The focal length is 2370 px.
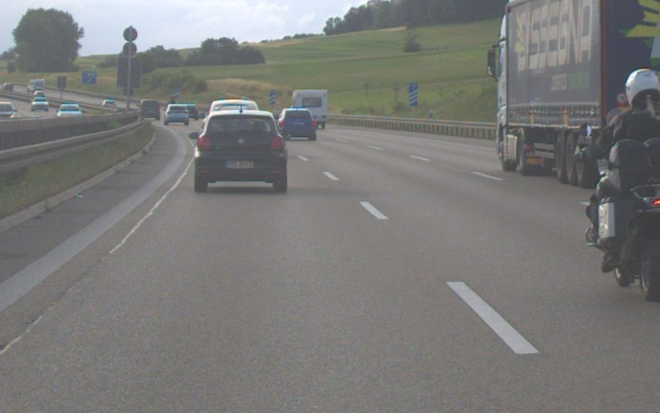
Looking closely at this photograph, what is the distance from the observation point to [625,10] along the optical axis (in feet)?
133

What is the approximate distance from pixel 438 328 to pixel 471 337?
655 millimetres

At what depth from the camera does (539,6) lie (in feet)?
176

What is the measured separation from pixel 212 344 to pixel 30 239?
11.2 metres

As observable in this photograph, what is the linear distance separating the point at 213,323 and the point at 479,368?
10.5 feet

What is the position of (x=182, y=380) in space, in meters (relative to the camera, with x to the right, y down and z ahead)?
(-0.82, 0.96, 13.26)

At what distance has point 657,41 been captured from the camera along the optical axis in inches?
1595

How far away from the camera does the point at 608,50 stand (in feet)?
142

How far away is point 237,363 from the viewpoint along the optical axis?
1420cm

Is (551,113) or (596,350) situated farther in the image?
(551,113)

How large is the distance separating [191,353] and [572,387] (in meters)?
2.69

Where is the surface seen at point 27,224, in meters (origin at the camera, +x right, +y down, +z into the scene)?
(-3.64, 0.21, 28.47)

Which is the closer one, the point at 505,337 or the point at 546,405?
the point at 546,405

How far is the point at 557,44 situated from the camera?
5035 centimetres

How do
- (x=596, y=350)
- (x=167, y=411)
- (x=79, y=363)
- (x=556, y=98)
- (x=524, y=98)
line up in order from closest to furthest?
(x=167, y=411)
(x=79, y=363)
(x=596, y=350)
(x=556, y=98)
(x=524, y=98)

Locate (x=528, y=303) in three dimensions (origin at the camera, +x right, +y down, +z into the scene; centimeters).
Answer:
(154, 74, 1837)

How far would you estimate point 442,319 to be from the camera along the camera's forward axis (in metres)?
17.0

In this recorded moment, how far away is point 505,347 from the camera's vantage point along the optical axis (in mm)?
15025

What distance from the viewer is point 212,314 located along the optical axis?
684 inches

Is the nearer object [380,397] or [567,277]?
[380,397]

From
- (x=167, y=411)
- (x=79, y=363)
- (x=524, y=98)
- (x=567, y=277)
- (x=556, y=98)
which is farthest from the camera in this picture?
(x=524, y=98)

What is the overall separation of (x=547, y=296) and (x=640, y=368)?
5010mm

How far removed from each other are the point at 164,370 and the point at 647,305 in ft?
18.7
